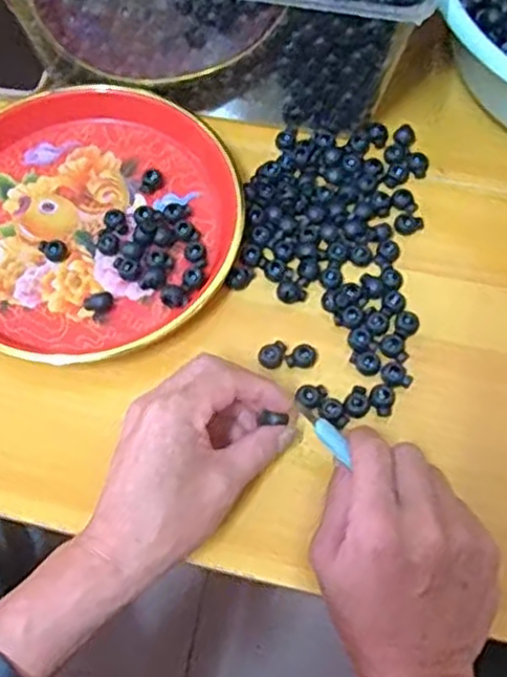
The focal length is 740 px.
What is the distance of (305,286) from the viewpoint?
1.631 ft

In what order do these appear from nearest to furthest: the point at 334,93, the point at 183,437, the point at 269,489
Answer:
the point at 183,437, the point at 269,489, the point at 334,93

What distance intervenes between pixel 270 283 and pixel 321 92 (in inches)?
5.36

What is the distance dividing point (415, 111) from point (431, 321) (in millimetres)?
167

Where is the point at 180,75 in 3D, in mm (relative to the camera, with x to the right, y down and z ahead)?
(-52, -187, 511)

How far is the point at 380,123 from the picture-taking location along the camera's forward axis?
0.539 meters

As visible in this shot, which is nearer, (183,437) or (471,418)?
(183,437)

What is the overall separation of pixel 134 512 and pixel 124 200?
9.14 inches

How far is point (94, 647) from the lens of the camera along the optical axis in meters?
0.830

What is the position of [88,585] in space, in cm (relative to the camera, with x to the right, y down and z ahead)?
(-8.2, 12.1, 37.1)

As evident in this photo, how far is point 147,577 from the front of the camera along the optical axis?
382 mm

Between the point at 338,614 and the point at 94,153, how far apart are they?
1.150 feet

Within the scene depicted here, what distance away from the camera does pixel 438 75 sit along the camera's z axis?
563 mm

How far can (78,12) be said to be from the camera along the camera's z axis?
0.466 meters

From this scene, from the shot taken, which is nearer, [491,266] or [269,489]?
[269,489]

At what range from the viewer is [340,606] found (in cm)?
39.6

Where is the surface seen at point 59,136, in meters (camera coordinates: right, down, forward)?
(-0.146, -0.151, 0.536)

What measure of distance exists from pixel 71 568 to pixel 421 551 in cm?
17.4

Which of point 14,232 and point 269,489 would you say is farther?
point 14,232

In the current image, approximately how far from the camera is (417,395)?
474 millimetres

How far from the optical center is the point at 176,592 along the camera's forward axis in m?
0.863

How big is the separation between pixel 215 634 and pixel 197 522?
0.521 metres

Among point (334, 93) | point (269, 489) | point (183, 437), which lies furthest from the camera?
point (334, 93)
